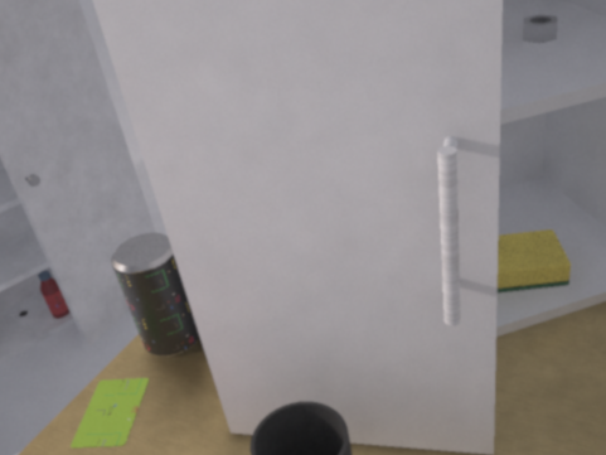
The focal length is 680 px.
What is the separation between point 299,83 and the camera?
41.3cm

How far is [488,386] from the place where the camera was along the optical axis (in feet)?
1.70

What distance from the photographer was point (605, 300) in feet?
2.29

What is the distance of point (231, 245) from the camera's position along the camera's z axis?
49.8cm

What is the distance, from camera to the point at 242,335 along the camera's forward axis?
0.55 m

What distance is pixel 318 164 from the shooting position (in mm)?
441

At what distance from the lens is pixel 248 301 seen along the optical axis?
0.53 meters

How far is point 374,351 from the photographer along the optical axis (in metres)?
0.53

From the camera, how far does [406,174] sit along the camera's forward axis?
0.43m

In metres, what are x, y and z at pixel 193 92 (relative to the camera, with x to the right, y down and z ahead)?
(-0.069, -0.085, 0.434)

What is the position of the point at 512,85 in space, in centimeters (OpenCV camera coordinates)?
(18.2, -12.4, 58.2)
